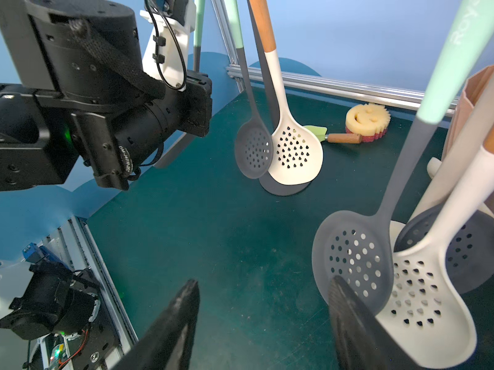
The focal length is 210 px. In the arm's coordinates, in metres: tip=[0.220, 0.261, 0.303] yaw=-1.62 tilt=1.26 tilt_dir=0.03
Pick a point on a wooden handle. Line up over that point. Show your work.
Wooden handle: pixel (259, 14)
Spot straight below the gripper: (307, 363)
Error right in the image ~ 0.007 m (measured parallel to the ground, though from here the point appears left of the landing spot)
Error up in the image ~ 0.266 m
Image right, in the arm's axes = (cos(yaw), sin(yaw)) = (cos(-1.62), sin(-1.62)) = (-0.049, -0.999)
Image up, in the arm's axes = (-sin(yaw), cos(yaw)) = (0.999, -0.049)
Move = error right * image right + error up * image up = 0.007 * (-0.049, -0.999) + 0.266 * (0.999, -0.049) = (0.265, -0.020) m
New position = tip + move = (0.220, 0.261) + (0.265, -0.020) = (0.485, 0.241) m
Length of the move = sqrt(0.265**2 + (-0.020)**2) = 0.266 m
Already lined up (within 0.02 m)? 0.266 >= 0.02, so no
